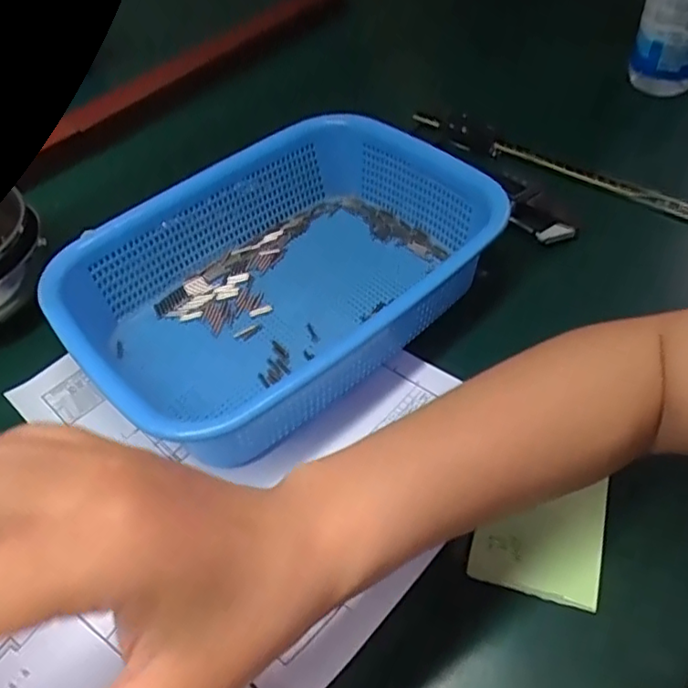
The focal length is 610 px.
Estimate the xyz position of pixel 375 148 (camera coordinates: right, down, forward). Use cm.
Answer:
(2.4, -15.2, 47.7)

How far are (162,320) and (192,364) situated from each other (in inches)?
2.06

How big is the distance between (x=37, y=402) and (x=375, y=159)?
1.004 feet

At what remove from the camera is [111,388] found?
0.337 metres

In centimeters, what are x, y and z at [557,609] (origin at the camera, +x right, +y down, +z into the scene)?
(10.9, 13.6, 31.4)

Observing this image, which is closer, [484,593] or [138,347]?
[484,593]

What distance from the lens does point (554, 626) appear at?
1.023 feet

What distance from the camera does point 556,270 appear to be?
493 mm

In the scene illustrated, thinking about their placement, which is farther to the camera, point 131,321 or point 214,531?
point 131,321

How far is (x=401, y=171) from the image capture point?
18.46 inches

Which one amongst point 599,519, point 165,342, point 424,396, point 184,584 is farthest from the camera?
point 165,342

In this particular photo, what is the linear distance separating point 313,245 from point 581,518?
27.9 centimetres

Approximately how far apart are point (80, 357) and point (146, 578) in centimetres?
23.1

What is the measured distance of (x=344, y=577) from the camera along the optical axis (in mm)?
195

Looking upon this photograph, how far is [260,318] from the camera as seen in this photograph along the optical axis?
443mm

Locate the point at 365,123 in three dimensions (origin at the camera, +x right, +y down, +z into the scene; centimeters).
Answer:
(1.6, -16.9, 46.9)

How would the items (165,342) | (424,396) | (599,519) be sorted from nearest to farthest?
(599,519) < (424,396) < (165,342)

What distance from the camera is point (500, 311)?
506mm

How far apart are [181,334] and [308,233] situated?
13.4 cm

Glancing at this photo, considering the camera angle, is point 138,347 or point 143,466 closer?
point 143,466

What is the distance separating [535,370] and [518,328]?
0.862 ft

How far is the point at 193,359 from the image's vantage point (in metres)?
0.425

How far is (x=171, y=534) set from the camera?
0.158m
